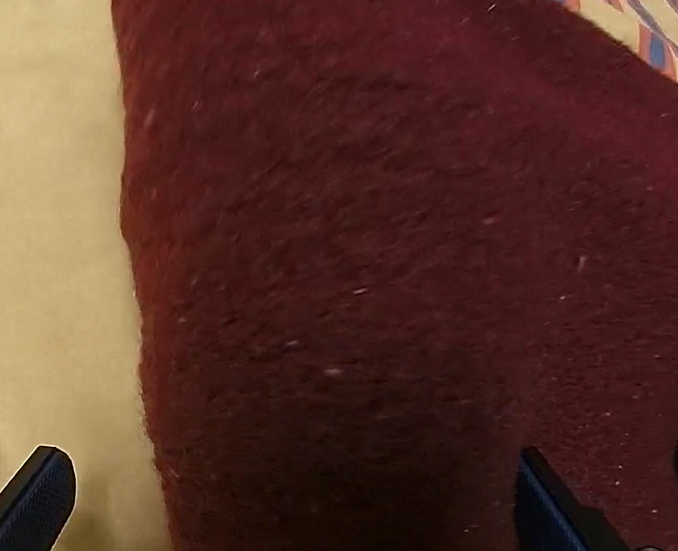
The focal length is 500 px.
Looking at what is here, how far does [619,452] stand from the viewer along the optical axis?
12.4cm

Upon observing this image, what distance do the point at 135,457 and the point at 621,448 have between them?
0.14 m

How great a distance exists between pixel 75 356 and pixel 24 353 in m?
0.02

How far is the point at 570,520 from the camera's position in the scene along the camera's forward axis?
7.9cm

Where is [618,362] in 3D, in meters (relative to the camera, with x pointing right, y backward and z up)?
(0.082, -0.128, -0.024)

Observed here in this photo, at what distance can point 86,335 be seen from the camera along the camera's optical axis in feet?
0.40

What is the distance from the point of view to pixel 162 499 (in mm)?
116

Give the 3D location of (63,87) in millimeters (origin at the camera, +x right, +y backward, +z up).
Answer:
(-88, -139, 64)

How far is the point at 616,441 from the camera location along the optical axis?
0.12m

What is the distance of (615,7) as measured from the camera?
251mm

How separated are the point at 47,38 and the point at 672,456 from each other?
0.25 metres

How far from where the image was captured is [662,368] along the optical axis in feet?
0.44

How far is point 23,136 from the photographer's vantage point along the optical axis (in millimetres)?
132

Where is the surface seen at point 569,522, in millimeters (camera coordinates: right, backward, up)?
(44, -78, -45)

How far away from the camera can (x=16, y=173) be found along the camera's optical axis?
5.08 inches

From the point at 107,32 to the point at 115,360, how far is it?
114 millimetres

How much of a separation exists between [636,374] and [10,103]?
0.707 feet
